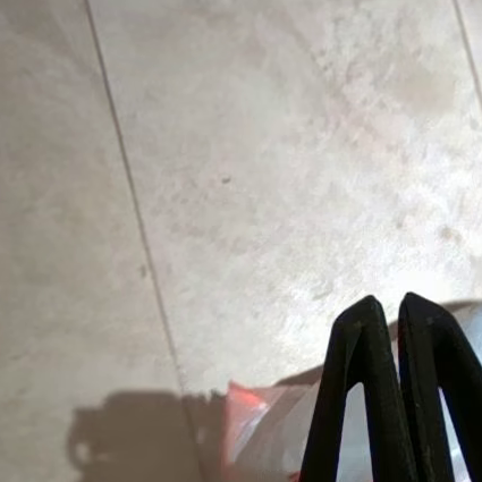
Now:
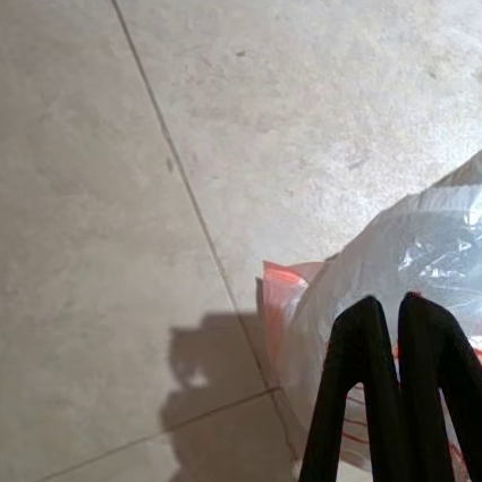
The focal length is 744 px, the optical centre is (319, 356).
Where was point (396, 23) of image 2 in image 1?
[371, 175]
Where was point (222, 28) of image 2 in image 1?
[212, 156]
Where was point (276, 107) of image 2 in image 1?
[252, 233]
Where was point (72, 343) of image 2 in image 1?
[17, 430]
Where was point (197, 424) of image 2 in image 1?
out of view
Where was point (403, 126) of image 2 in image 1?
[367, 266]
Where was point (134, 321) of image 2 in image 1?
[84, 416]
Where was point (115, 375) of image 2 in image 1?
[56, 467]
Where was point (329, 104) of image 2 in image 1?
[302, 238]
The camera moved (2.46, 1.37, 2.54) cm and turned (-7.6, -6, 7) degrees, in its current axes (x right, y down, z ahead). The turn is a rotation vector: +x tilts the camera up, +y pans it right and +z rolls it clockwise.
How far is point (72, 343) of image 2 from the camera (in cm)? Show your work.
Same point in image 1: (17, 430)
Lens distortion: small
With the camera's turn undone = (17, 430) rotated by (7.6, 6, -7) degrees = (111, 360)
Parallax in x = 111 − 72 = 39 px
Pixels from centre = 111 − 319 = -208 px
Depth = (focal length × move right − pixels from centre × move ahead) / parallax = (744 × 2.46 − (-208) × 2.54) / 39 = (1830.24 − (-528.32)) / 39 = 2358.56 / 39 = 60.5 cm
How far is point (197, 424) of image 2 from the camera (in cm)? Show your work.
Same point in image 1: out of view, so can't triangulate
Estimated depth ≈ 60.2 cm
